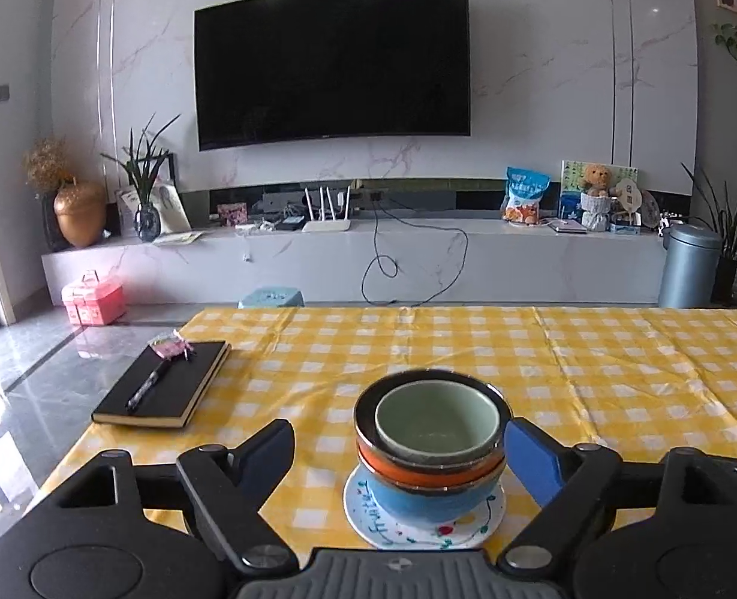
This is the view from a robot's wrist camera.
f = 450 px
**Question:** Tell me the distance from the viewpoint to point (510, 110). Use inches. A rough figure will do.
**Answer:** 68 in

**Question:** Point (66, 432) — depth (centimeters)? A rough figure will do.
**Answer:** 111 cm

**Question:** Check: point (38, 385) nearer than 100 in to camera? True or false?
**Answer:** true

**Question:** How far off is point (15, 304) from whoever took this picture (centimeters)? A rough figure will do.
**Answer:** 191 cm

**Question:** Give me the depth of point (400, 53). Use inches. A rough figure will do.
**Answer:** 63 in

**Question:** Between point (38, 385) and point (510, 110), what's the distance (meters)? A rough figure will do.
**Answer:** 2.21 m

